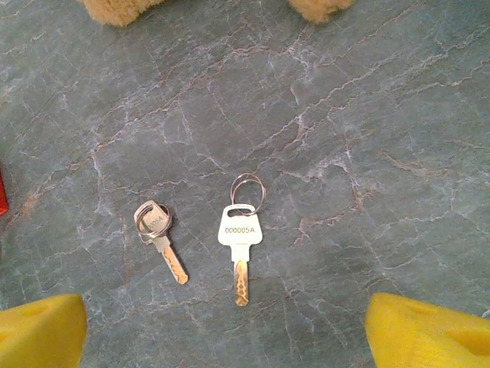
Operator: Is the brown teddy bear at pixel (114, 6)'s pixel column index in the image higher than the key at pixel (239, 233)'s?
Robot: No.
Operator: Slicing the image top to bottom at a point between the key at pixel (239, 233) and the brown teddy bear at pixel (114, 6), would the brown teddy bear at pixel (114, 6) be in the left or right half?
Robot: Left.
